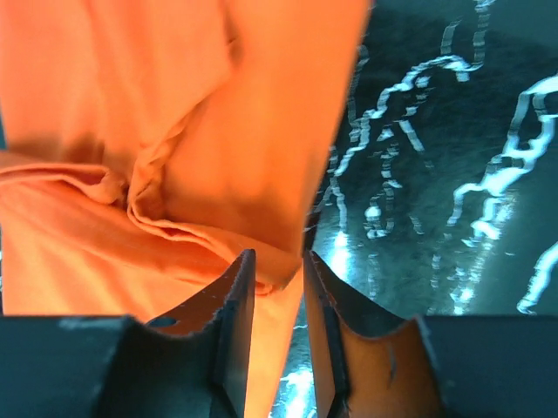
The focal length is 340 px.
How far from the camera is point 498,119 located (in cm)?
16.0

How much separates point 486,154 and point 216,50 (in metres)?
0.14

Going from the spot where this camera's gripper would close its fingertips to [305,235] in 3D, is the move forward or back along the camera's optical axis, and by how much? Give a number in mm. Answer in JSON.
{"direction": "forward", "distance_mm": 51}

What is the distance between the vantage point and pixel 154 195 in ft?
0.64

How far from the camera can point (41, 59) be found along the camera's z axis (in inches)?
7.68

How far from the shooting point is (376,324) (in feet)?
0.24

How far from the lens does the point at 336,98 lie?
0.17 meters

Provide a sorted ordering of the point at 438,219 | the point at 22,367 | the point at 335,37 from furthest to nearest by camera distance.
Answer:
the point at 438,219 > the point at 335,37 > the point at 22,367

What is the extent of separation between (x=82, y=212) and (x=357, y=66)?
0.557 feet

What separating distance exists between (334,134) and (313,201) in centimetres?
4.0

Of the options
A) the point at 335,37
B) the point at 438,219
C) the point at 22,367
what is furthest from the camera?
the point at 438,219

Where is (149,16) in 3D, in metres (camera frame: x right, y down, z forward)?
(-0.064, -0.095, 0.162)

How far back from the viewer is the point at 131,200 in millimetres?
191

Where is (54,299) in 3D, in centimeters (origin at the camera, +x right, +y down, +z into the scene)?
(-15.7, 6.0, 23.3)

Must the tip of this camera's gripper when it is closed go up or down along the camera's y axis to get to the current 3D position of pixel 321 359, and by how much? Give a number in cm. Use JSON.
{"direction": "down", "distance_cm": 1.7}

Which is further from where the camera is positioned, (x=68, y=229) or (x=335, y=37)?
(x=68, y=229)

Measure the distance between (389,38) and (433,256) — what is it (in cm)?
11.5

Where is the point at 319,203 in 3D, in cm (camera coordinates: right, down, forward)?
(2.1, -0.5, 19.2)

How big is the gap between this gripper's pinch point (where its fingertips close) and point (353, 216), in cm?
6.1

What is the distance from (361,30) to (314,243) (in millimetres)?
113

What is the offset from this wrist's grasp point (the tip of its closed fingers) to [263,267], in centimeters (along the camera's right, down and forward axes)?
(-0.8, 0.8, 2.3)

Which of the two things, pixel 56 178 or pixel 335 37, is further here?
pixel 56 178

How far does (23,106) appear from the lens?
0.20 metres

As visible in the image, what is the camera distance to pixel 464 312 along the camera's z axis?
0.19 meters

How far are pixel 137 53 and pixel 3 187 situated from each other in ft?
0.39

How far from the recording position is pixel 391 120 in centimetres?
17.0
